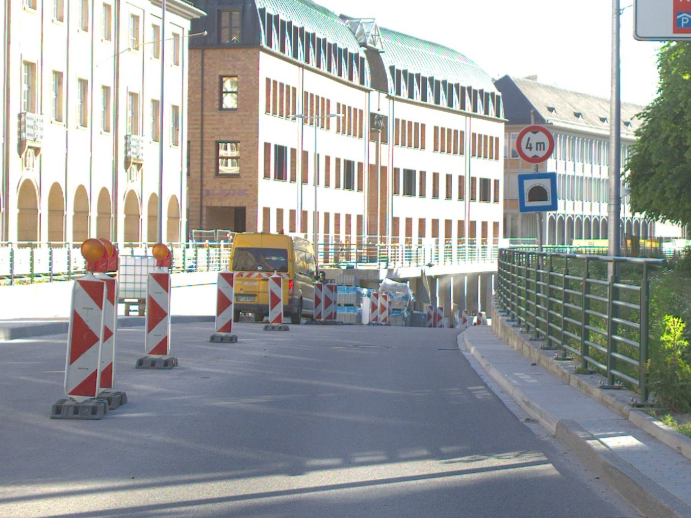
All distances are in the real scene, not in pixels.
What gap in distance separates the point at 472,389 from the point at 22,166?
4745 cm

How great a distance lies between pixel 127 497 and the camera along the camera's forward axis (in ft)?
34.3

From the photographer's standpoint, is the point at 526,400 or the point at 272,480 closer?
the point at 272,480

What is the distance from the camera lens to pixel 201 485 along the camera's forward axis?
11.0 m

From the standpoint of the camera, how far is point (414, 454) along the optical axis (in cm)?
1316

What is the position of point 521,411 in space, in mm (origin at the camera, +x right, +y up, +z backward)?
(1695, -1459, -16749)

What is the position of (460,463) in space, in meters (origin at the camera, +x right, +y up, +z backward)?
(0.83, -1.47, -12.61)

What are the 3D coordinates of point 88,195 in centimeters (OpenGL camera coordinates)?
(-1059, 259, -7211)

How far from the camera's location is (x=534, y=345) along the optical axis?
2576 centimetres

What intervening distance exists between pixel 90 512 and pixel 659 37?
697cm

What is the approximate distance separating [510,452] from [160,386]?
623 cm

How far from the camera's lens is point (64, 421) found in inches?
578

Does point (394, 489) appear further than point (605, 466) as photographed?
No

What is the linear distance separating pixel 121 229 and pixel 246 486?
67.7 metres

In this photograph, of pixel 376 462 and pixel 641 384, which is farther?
pixel 641 384

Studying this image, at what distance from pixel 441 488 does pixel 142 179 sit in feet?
227

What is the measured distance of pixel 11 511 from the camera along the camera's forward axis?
392 inches

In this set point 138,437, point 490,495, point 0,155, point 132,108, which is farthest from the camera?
point 132,108

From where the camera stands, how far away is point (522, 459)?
12897mm

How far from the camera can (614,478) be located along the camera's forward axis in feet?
38.3

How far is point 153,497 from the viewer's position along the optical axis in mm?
10546

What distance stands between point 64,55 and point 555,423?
182 feet

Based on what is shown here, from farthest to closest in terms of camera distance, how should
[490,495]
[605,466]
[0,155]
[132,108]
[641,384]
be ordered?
[132,108] > [0,155] > [641,384] > [605,466] > [490,495]
